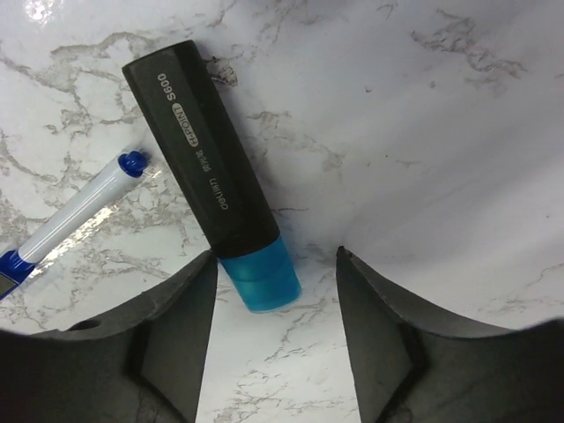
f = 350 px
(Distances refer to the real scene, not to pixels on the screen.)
Going straight from the spot at pixel x=227, y=330 to the spot at pixel x=110, y=379 covers 12.5 centimeters.
The distance separating the spot at pixel x=282, y=138 and the spot at pixel x=26, y=206 is roughly 10.8 centimeters.
The spot at pixel x=396, y=263 and the spot at pixel x=39, y=198 are 15.2 centimeters apart.
In camera coordinates, the spot at pixel x=39, y=198 has a depth of 13.7 centimeters.
The z-distance from the camera to the spot at pixel x=110, y=379 is 5.8 centimeters.
Along the camera's viewing axis, the spot at pixel x=227, y=330 is 17.8 centimeters out.
In this photo, of the spot at pixel x=282, y=138 and the spot at pixel x=147, y=379, the one closer to the camera is the spot at pixel x=147, y=379.
